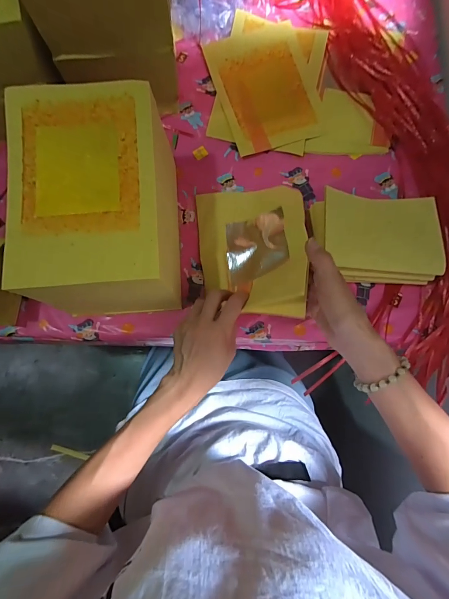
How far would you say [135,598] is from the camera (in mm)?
203

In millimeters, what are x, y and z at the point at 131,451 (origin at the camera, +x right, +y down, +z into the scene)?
(-101, 166, 337)

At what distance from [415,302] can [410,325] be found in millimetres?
36

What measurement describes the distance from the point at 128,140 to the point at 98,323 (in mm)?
247

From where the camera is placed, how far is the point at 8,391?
3.771 ft

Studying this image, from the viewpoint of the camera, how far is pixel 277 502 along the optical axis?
28.5 centimetres

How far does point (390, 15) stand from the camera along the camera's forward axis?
21.43 inches

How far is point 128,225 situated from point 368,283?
346 mm

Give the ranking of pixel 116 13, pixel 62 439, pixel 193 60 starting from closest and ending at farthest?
pixel 116 13 < pixel 193 60 < pixel 62 439

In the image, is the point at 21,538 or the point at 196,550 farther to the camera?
the point at 21,538

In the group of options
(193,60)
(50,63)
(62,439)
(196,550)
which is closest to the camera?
(196,550)

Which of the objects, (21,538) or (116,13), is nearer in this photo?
(21,538)

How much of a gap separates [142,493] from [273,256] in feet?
1.225

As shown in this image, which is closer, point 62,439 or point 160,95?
point 160,95

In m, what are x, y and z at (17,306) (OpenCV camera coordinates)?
(-0.294, 0.010, 0.440)

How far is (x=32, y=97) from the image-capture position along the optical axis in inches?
13.42

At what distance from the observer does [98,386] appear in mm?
1141

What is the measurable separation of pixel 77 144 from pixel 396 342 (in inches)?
18.80

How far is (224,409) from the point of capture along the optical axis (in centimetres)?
56.8

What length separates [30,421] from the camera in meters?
1.110

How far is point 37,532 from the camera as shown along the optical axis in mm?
299

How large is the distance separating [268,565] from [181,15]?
738mm

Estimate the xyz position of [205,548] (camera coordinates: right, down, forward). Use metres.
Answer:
(-0.014, 0.187, 0.232)
